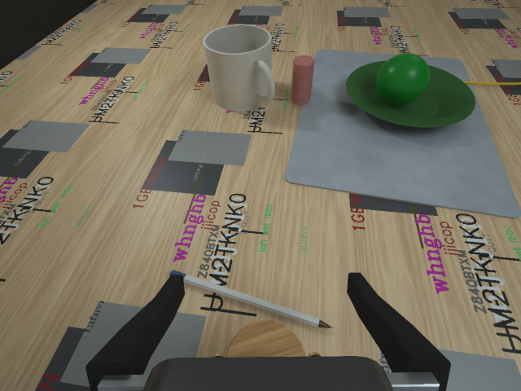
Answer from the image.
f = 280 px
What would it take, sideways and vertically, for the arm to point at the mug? left: 3.0 cm / up: 15.7 cm
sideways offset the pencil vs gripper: left: 0.9 cm
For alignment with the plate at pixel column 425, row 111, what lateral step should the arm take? right: 21.9 cm
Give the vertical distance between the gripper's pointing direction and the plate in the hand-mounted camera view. up: 10.7 cm
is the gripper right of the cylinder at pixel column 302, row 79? no
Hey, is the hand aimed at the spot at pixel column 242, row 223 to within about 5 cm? yes
